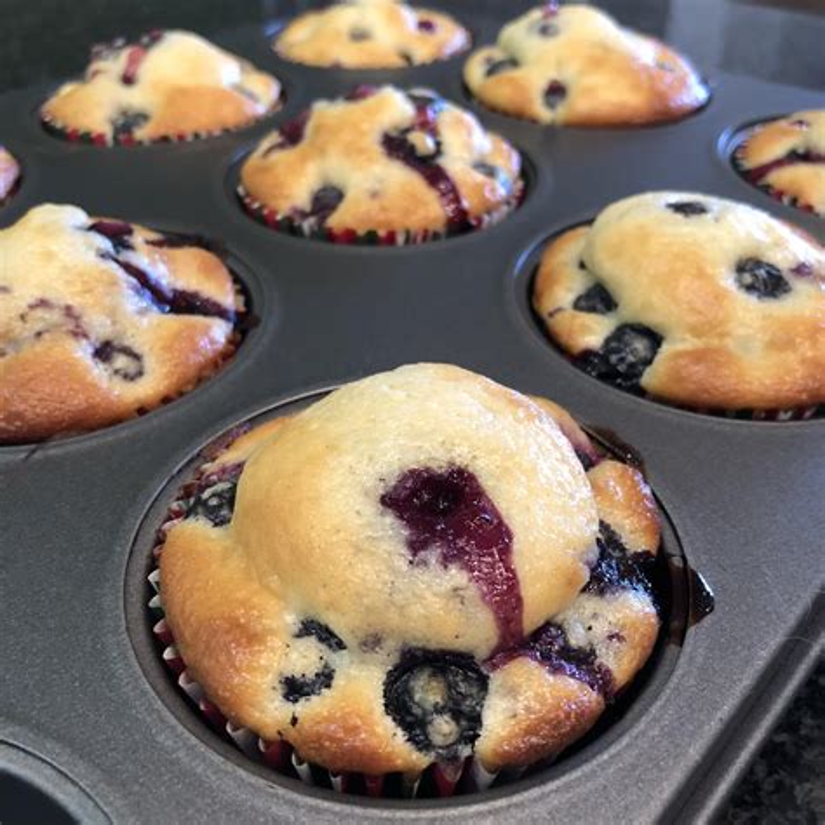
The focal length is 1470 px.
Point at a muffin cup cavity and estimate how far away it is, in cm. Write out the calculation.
Pixel: (434, 775)
Opposite edges: (147, 629), (669, 676)
Size in the image = sqrt((669 - 147)**2 + (676 - 629)**2) = 524 px
True size ~ 6.7 cm
Depth = focal length * true size / size in the image = 1470 * 6.7 / 524 = 18.8 cm
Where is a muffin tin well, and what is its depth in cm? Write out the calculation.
Pixel: (220, 733)
Opposite edges: (131, 634), (679, 650)
Size in the image = sqrt((679 - 131)**2 + (650 - 634)**2) = 548 px
True size ~ 7.2 cm
Depth = focal length * true size / size in the image = 1470 * 7.2 / 548 = 19.3 cm
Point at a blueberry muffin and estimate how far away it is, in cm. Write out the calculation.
Pixel: (413, 576)
Opposite edges: (162, 583), (650, 570)
Size in the image = sqrt((650 - 162)**2 + (583 - 570)**2) = 488 px
True size ~ 6.2 cm
Depth = focal length * true size / size in the image = 1470 * 6.2 / 488 = 18.7 cm
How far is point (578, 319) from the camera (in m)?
0.247
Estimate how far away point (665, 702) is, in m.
0.183
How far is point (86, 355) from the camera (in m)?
0.236
